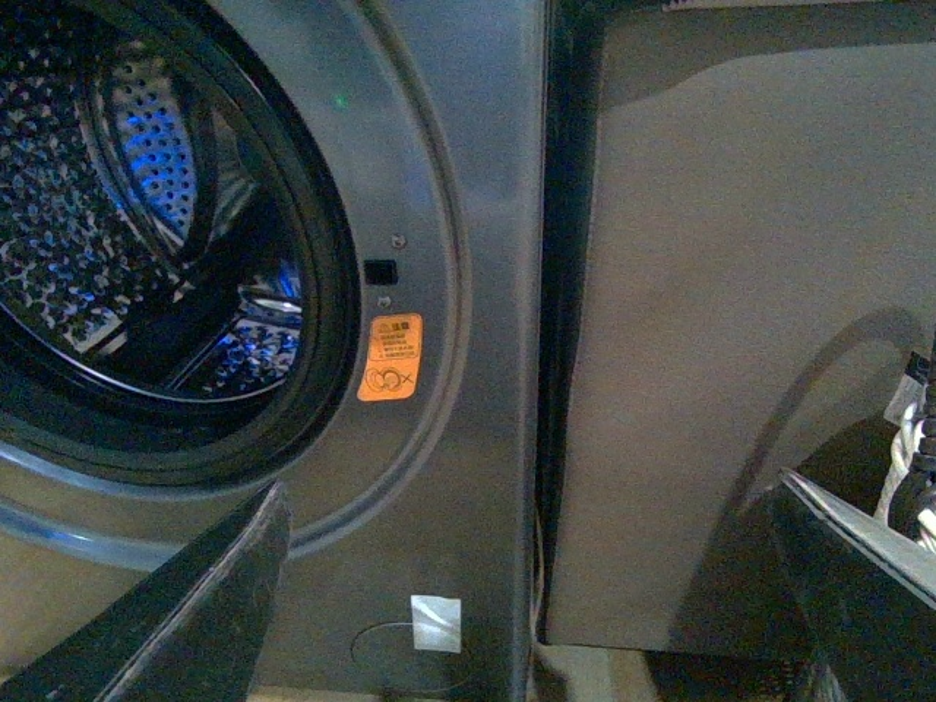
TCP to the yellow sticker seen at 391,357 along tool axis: 0.229 metres
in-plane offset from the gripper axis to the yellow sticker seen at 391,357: 0.055 metres to the left, 0.106 metres down
